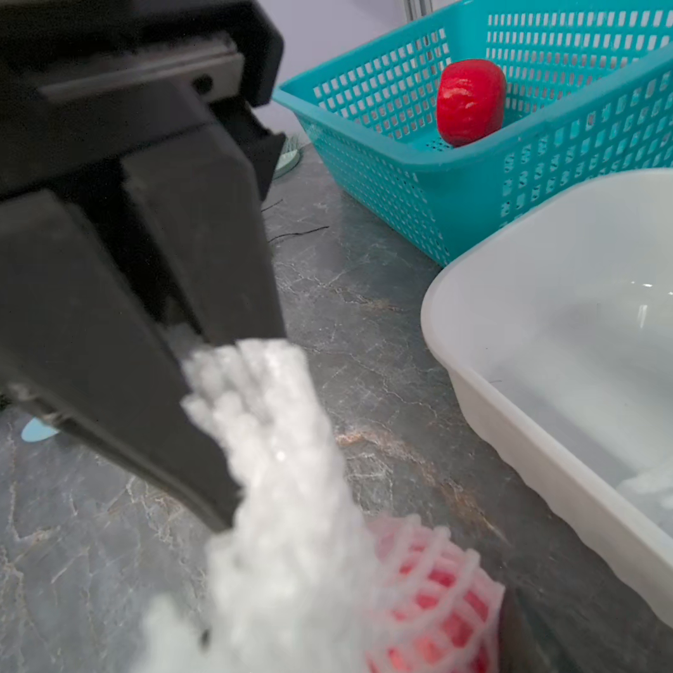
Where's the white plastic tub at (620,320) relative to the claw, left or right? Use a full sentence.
The lateral correction needed for the white plastic tub at (620,320) is to the right.
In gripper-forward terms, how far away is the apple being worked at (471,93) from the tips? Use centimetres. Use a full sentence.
The axial distance from the jaws to the apple being worked at (471,93) is 40.3 centimetres.
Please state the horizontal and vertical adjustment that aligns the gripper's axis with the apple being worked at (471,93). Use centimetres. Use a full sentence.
Aligning the claw with the apple being worked at (471,93) in the gripper's own frame takes 8.6 centimetres right and 12.5 centimetres up.
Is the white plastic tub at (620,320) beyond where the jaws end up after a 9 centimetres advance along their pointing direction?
yes
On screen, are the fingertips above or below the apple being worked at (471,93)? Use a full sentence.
In the image, the fingertips are below the apple being worked at (471,93).
